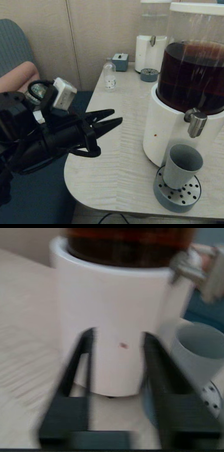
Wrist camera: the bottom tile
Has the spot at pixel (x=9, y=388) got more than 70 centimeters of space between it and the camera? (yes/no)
no
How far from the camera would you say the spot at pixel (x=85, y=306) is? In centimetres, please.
approximately 26.1 centimeters
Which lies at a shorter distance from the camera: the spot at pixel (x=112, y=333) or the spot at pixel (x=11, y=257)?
the spot at pixel (x=112, y=333)
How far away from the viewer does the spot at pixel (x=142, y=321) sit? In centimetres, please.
approximately 26.5 centimeters
